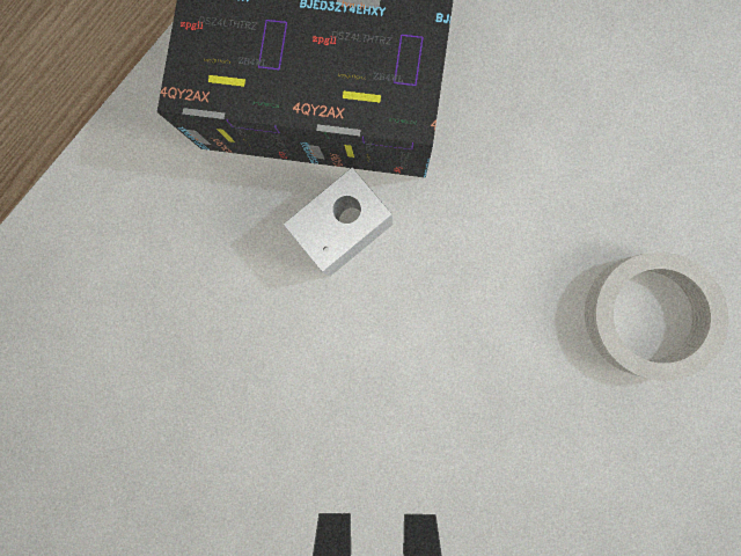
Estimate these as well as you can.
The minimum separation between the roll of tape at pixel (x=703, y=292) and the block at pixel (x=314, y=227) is 18 cm.
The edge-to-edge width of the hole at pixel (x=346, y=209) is 2 cm.
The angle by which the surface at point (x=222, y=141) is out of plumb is 0 deg.
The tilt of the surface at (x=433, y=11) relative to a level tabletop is 0 deg.
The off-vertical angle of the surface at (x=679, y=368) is 89 deg.
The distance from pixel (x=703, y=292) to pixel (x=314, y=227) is 32 cm.
